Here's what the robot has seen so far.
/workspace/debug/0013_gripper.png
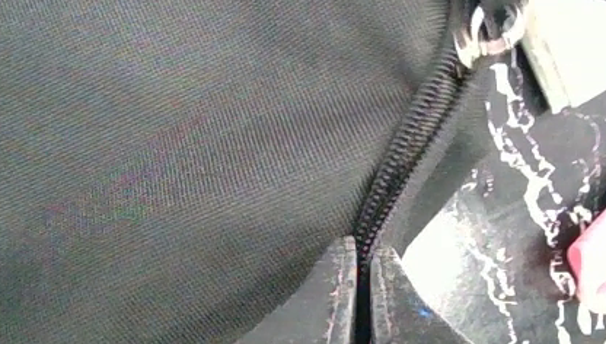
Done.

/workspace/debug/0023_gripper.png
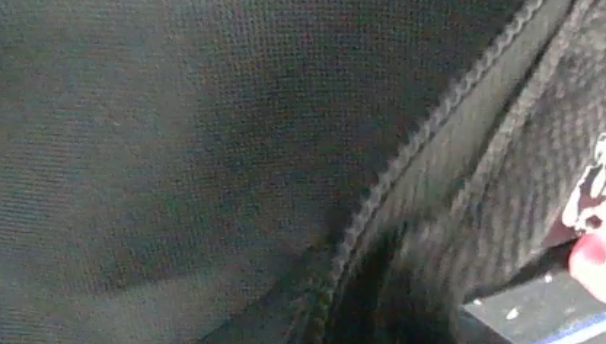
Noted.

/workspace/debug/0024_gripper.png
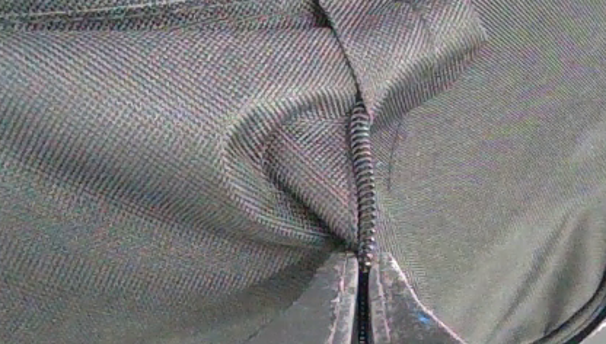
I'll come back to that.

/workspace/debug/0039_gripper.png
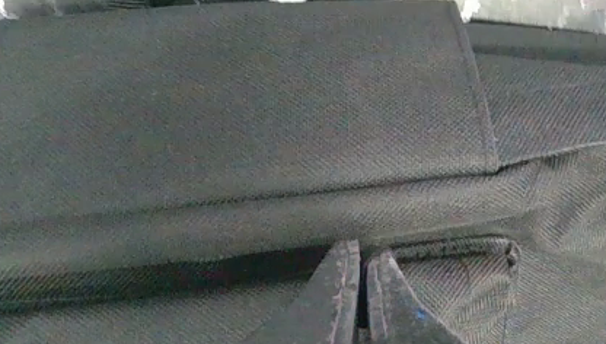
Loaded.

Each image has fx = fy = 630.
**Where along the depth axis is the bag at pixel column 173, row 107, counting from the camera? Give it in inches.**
~6.9 inches.

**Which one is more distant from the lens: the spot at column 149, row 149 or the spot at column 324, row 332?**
The spot at column 149, row 149.

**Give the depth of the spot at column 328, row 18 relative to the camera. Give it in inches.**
~7.5 inches.

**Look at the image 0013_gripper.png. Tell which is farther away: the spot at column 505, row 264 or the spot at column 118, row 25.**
The spot at column 505, row 264.

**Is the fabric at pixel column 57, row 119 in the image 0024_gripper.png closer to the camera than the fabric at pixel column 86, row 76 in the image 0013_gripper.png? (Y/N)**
Y.

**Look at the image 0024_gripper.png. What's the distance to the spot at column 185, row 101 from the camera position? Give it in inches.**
~5.3 inches.

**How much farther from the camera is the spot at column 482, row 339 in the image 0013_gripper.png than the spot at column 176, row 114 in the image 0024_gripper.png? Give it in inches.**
6.0 inches.

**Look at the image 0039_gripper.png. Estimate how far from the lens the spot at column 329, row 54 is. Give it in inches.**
~7.1 inches.

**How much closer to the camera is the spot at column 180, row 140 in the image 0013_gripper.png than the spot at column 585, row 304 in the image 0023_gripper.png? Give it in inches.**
6.4 inches.

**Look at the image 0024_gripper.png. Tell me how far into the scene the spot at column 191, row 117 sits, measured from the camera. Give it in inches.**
~5.3 inches.

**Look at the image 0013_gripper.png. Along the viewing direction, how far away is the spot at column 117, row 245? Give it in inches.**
~8.6 inches.

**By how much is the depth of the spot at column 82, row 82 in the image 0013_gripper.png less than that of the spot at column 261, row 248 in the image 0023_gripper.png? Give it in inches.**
1.6 inches.

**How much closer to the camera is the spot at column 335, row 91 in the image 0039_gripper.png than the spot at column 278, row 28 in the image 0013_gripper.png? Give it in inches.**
2.0 inches.

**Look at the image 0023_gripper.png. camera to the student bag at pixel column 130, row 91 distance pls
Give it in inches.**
~7.9 inches.

